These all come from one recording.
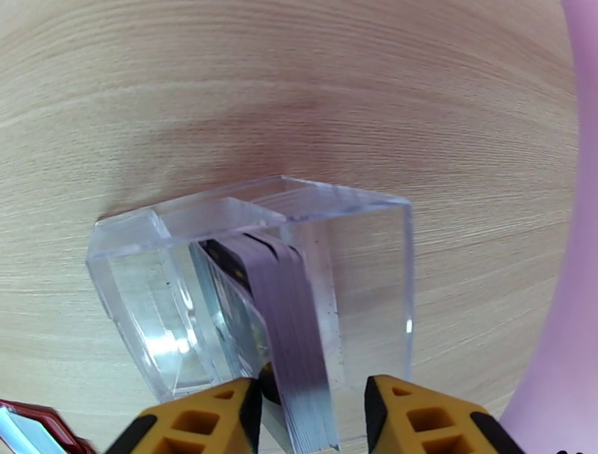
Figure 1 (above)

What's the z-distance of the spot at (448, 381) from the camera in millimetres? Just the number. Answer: 213
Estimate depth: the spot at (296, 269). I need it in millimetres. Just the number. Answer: 75
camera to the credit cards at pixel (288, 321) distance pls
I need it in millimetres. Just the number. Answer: 76
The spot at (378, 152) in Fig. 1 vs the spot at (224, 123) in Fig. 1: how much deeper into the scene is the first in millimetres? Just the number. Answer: 21
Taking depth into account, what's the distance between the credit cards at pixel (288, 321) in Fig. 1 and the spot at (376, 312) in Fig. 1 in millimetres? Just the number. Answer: 105
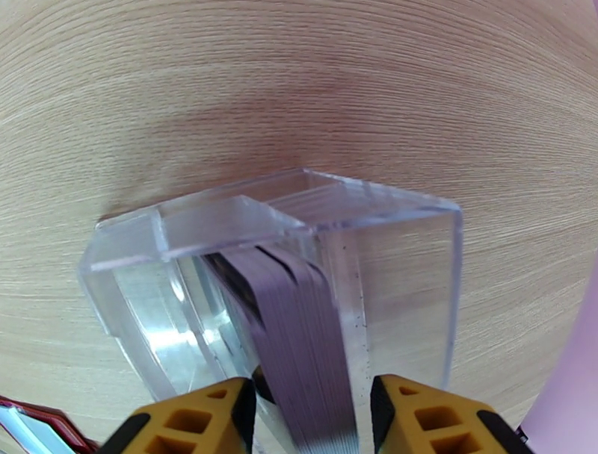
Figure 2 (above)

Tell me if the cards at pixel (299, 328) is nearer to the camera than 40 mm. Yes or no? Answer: No
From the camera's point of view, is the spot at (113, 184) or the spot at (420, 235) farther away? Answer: spot at (420, 235)
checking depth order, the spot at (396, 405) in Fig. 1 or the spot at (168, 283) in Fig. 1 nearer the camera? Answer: spot at (396, 405) in Fig. 1
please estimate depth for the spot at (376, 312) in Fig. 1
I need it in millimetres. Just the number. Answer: 170
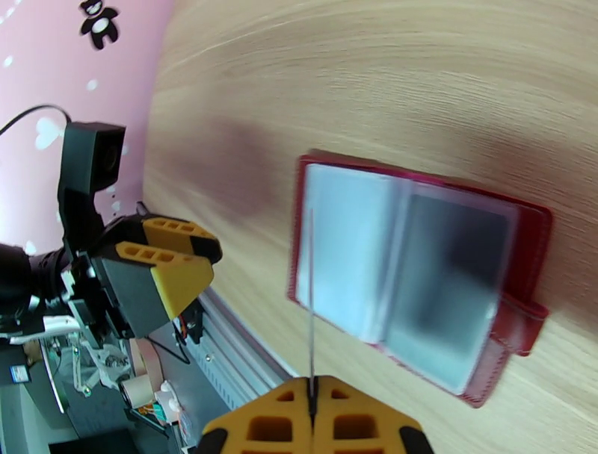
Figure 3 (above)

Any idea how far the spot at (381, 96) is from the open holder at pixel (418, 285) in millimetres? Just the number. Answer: 104
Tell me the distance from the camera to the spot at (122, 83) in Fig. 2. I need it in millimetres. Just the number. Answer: 92
